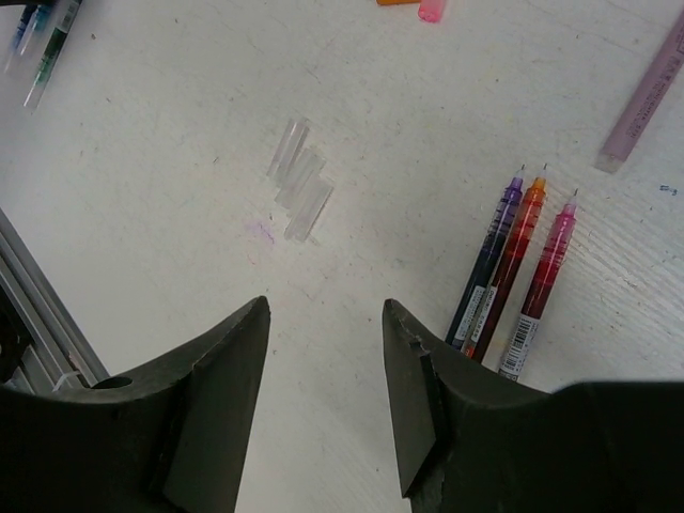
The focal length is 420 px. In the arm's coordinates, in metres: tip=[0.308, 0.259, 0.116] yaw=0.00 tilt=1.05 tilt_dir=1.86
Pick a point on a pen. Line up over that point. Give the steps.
Pen: at (549, 264)
Going straight down, the gripper lands at: (408, 307)
Error right in the image: about 0.073 m
Error up in the image: about 0.021 m
Image right, in the arm's axes = (cos(yaw), sin(yaw)) = (cos(0.00), sin(0.00)) = (1.000, 0.000)
Image up, in the arm's axes = (-sin(yaw), cos(yaw)) = (0.000, 1.000)
Move = error right * image right + error up * image up = 0.073 * (1.000, 0.000) + 0.021 * (0.000, 1.000) = (0.073, 0.021) m
Goal = tip + move = (0.308, 0.259) + (0.073, 0.021) = (0.381, 0.280) m
Distance to move = sqrt(0.073^2 + 0.021^2) = 0.076 m
Already lined up (within 0.02 m)? 0.076 >= 0.02, so no
